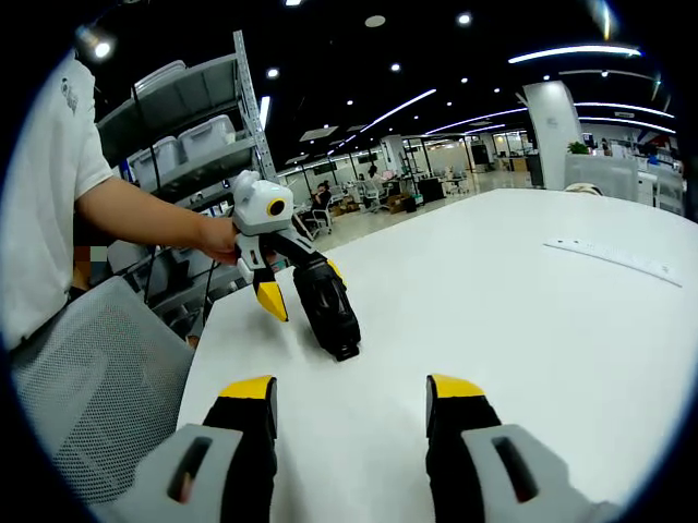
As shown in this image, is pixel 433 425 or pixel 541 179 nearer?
pixel 433 425

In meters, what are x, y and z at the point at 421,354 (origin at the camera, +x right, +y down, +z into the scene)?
(0.062, 0.078, 0.192)

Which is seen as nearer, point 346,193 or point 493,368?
point 493,368

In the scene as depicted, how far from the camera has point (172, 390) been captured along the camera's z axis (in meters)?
0.212

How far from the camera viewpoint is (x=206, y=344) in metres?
0.309

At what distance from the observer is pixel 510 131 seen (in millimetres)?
4272

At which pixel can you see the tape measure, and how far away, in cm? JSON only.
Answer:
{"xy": [326, 306], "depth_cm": 21.3}

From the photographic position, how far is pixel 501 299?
220mm

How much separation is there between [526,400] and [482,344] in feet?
0.236

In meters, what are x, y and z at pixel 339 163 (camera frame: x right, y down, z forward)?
(-0.331, -2.660, 5.415)

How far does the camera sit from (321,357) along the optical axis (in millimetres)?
227

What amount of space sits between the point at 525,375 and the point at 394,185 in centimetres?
506.5

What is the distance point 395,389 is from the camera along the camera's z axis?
165mm

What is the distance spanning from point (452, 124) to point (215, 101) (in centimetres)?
575.8

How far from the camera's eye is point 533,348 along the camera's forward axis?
144 mm

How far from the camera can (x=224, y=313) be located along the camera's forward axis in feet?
1.368

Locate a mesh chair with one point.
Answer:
(87, 371)

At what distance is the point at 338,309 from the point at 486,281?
194 mm

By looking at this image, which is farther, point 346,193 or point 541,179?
point 346,193
